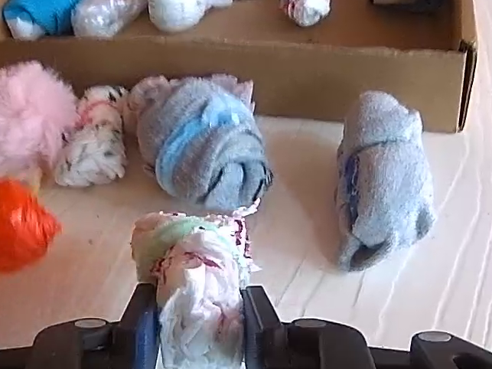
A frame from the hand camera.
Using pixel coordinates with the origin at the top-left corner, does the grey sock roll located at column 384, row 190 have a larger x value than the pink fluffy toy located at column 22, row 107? yes
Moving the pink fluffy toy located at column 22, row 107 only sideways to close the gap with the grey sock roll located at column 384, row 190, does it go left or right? right
